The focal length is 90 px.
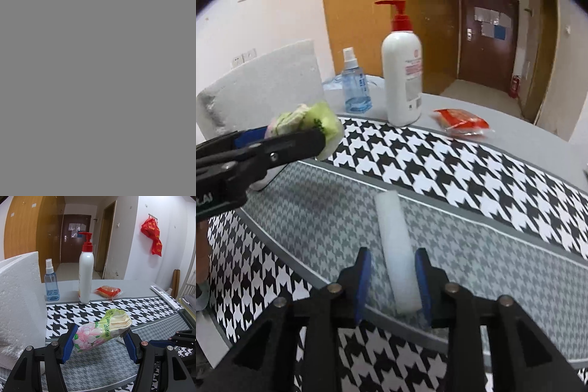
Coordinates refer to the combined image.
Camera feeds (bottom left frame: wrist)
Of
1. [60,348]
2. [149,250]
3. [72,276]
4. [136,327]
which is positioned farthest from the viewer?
[72,276]

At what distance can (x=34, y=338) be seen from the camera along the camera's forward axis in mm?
103

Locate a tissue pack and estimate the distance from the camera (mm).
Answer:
[98, 333], 89 mm

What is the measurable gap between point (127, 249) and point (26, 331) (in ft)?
4.621

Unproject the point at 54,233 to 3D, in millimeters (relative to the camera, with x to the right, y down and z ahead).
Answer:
(-1103, -1574, 1829)

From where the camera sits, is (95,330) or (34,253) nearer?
(95,330)

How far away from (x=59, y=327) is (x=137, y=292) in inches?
13.13

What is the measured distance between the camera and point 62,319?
8.34 inches

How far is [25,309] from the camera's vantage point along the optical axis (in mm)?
93

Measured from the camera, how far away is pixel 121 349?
0.529 feet

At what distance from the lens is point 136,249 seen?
1139mm

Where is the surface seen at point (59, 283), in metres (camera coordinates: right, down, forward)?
(-0.165, -0.047, 0.369)

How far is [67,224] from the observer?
8.570 ft

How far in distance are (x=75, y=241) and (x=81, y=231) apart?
1.498 ft

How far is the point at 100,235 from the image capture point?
2.232m

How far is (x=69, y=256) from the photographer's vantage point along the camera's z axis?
3338 millimetres

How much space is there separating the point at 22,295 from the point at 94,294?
24.9 centimetres
